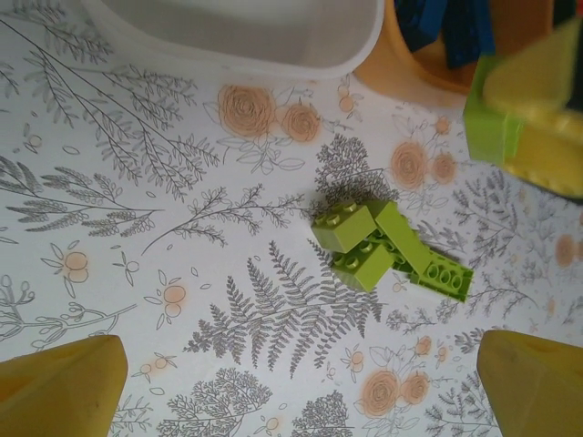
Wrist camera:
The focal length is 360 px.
Q1. How far laterally do the gripper fingers have to travel to be aligned with the orange container @ (401, 77)?
A1. right: 6.6 cm

Q2. how far is the orange container @ (401, 77) in front of gripper along the direction its pointing
A2. ~17.4 cm

Q3. Please report the up or down distance, in the wrist camera image, between the gripper's pointing line and the orange container @ (401, 77).
A3. up: 5.5 cm

